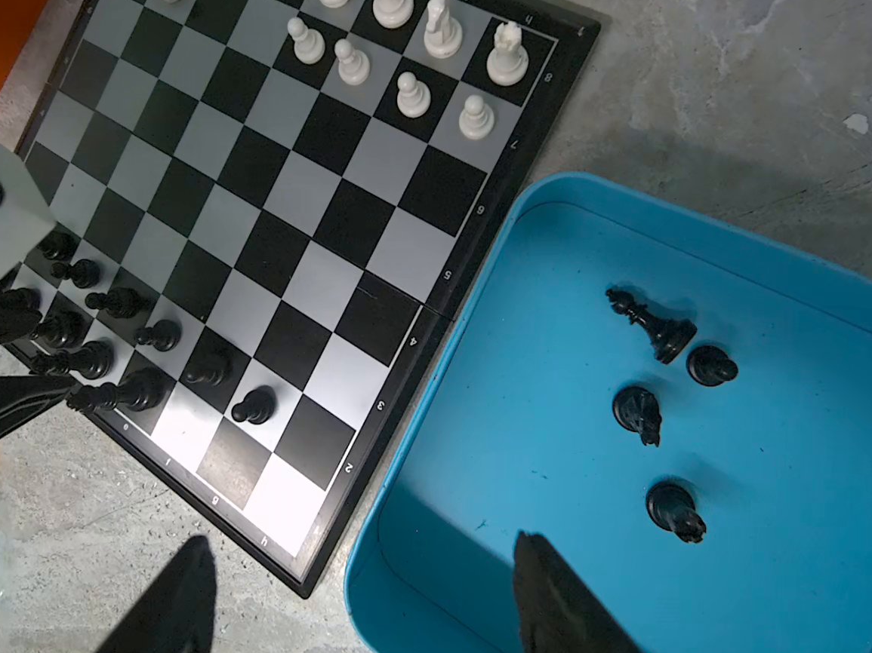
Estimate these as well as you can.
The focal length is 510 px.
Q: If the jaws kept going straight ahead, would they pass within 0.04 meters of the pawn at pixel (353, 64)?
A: No
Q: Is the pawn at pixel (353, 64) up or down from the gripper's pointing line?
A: Up
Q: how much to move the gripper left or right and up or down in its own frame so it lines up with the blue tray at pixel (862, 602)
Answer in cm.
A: Right 19.2 centimeters, down 10.5 centimeters
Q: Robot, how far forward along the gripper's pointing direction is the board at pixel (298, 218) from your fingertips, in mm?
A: About 179 millimeters
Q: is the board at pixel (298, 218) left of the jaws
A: Yes
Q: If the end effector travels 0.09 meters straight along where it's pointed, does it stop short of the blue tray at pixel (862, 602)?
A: No
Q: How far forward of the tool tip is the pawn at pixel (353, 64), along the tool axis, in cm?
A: About 20.0 centimeters
